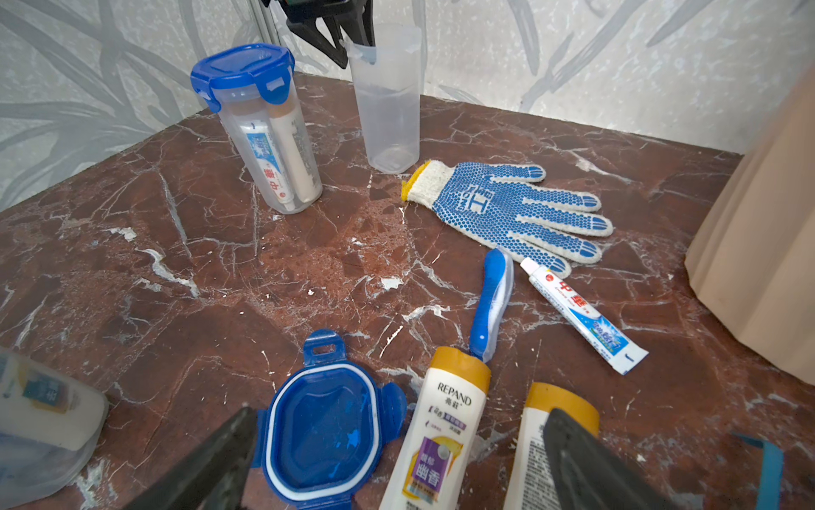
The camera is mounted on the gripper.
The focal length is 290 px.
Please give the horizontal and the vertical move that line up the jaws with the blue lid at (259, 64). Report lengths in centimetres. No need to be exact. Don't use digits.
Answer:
twelve centimetres to the left, twelve centimetres up
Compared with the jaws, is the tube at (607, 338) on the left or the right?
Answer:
right
